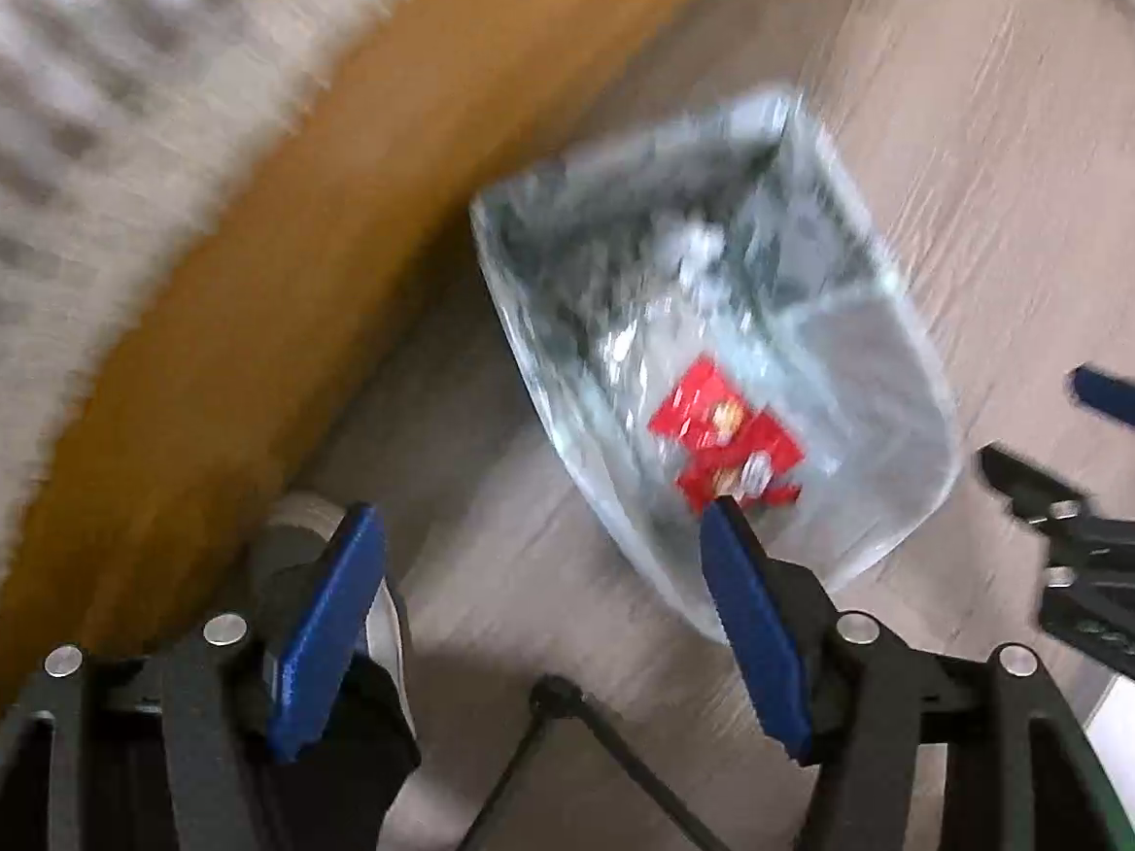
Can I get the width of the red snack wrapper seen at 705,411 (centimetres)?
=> 5.7 cm
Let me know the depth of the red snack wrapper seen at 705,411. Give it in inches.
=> 16.2 in
